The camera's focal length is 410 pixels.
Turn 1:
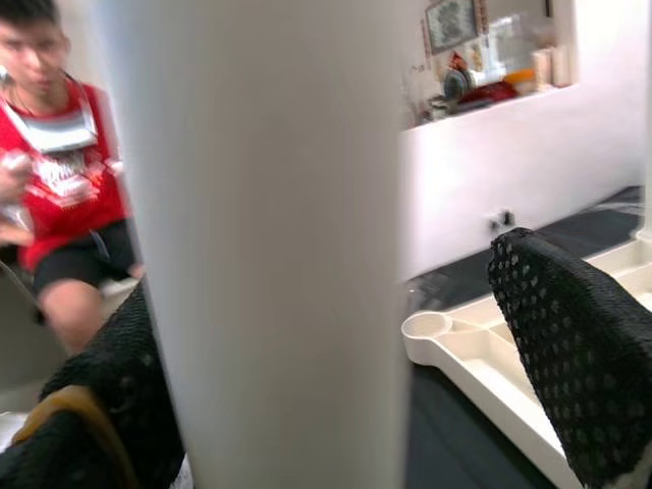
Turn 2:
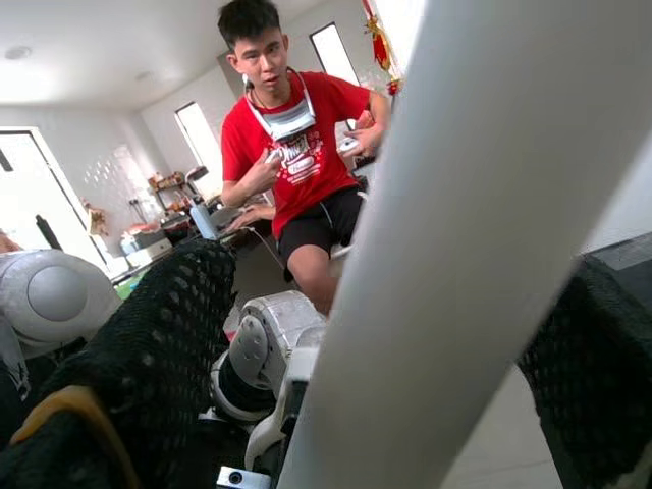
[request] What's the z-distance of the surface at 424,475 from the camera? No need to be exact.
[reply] 7 centimeters.
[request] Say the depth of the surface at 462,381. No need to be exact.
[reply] 6 centimeters.
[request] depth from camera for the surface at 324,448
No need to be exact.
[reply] 8 centimeters.
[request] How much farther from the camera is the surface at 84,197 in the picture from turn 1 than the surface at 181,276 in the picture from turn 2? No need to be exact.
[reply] 89 centimeters.
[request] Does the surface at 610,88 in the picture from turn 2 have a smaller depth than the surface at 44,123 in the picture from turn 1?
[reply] Yes.
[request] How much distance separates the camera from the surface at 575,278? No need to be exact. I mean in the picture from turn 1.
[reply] 7 centimeters.
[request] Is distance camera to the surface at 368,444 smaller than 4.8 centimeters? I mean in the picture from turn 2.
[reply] No.
